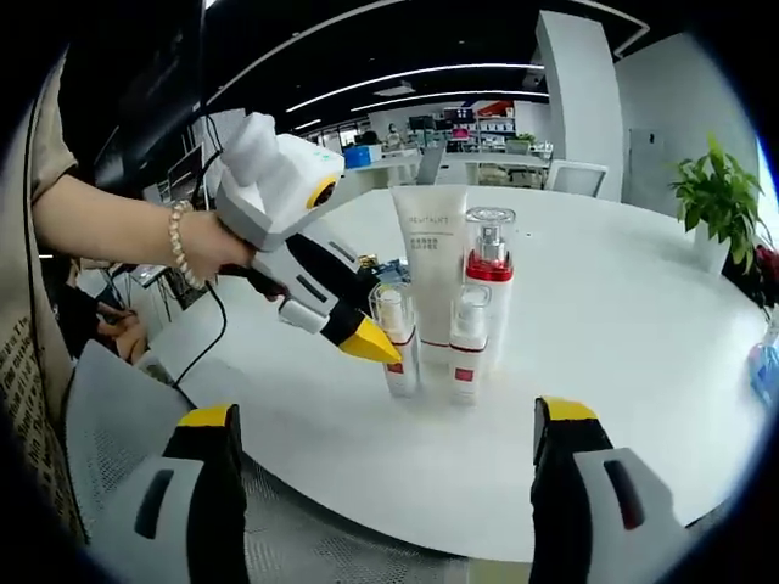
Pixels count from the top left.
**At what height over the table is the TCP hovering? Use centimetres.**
10.5 cm

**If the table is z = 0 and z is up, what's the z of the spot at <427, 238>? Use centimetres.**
14.4 cm

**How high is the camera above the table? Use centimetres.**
22.2 cm

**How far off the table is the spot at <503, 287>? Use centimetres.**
11.2 cm

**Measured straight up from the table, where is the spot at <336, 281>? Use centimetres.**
12.1 cm

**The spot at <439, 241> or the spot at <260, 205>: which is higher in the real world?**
the spot at <260, 205>

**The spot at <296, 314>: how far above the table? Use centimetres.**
13.3 cm

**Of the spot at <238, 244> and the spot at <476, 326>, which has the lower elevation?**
the spot at <476, 326>

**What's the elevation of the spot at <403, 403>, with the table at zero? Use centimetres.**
0.0 cm

